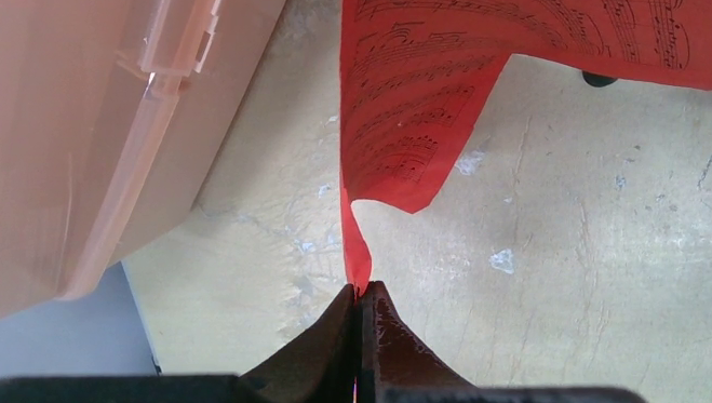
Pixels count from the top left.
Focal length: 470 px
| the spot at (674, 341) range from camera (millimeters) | 269 |
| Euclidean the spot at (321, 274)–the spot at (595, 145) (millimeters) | 212 |
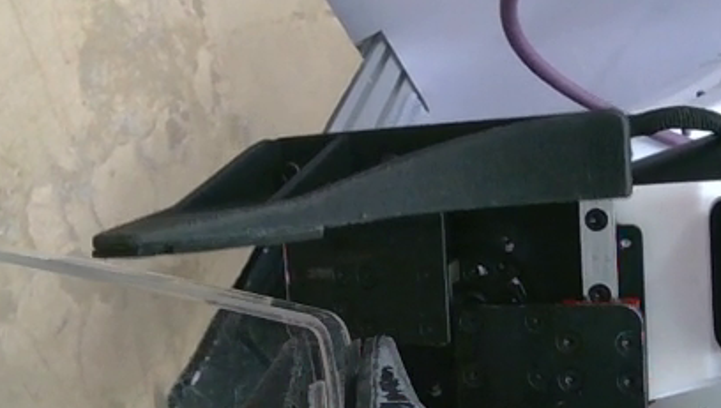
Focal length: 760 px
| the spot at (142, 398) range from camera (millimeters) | 420 |
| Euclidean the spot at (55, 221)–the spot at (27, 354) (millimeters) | 73 |
